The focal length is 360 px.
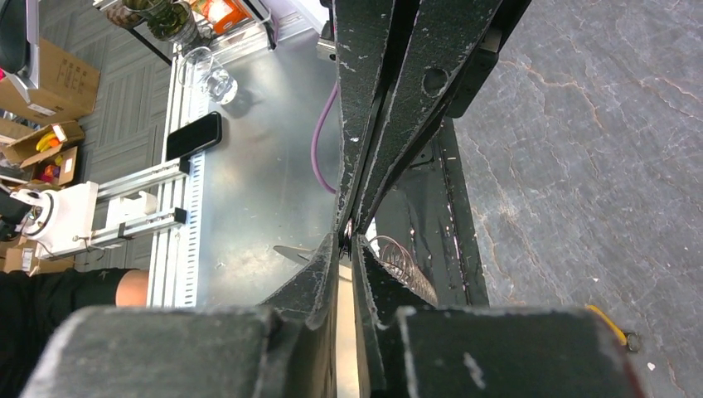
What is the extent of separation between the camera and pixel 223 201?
0.684 metres

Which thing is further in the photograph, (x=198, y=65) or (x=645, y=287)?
(x=198, y=65)

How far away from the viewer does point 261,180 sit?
662mm

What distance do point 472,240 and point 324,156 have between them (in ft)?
0.930

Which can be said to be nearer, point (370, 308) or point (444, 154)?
point (370, 308)

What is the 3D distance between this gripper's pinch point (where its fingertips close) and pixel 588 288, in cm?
40.5

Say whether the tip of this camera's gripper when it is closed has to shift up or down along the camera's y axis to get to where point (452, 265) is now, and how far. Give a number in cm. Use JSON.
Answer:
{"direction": "down", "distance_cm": 7.3}

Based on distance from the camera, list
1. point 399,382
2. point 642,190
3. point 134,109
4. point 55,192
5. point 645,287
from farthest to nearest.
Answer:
point 134,109
point 55,192
point 642,190
point 645,287
point 399,382

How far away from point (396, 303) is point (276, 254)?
54.5cm

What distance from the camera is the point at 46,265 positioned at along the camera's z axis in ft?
6.324

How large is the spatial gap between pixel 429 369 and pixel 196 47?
0.957 meters

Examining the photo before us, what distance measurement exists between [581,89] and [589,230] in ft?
0.652

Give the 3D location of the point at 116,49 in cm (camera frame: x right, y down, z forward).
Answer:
(-172.8, -111.3, 261.7)

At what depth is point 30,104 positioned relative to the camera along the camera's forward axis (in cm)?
235.3

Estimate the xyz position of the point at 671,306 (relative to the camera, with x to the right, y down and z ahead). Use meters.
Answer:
(0.353, 0.117, 0.389)

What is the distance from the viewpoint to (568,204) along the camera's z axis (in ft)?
1.498

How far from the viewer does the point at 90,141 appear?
239.4 cm

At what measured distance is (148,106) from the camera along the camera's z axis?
2.238m

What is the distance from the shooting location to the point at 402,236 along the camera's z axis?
526mm

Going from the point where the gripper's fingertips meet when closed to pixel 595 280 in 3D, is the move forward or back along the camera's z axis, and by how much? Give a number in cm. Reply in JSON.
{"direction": "forward", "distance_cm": 27.2}

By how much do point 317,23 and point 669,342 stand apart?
530 mm

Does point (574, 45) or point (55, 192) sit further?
point (55, 192)

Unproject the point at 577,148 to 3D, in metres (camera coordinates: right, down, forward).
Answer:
(0.302, -0.068, 0.470)

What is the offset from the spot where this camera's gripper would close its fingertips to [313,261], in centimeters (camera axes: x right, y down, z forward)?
(-0.9, 0.2, -3.8)

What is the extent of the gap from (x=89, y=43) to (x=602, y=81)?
3535 millimetres

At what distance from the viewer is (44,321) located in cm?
83.2

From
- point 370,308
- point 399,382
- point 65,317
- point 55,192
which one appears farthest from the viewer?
point 65,317
